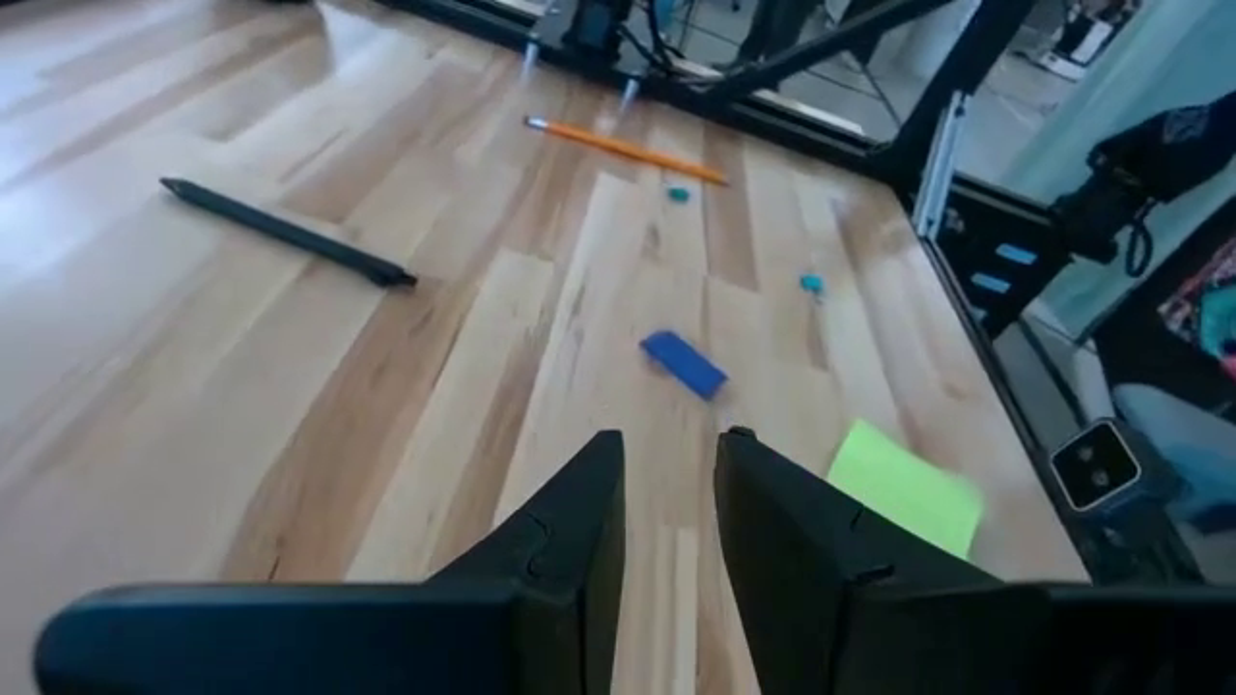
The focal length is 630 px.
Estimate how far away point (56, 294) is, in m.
0.265
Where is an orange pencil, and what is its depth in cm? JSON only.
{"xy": [615, 145], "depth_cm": 54.4}
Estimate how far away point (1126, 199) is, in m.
0.680
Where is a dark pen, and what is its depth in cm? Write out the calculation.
Location: (383, 273)
Endpoints: (162, 177), (410, 285)
Apparent size = √((410 - 162)² + (285 - 177)²) = 270 px
Physical size ≈ 14.6 cm
Distance = focal length × physical size / apparent size = 630 × 14.6 / 270 = 34.1 cm
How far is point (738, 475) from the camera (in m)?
0.088
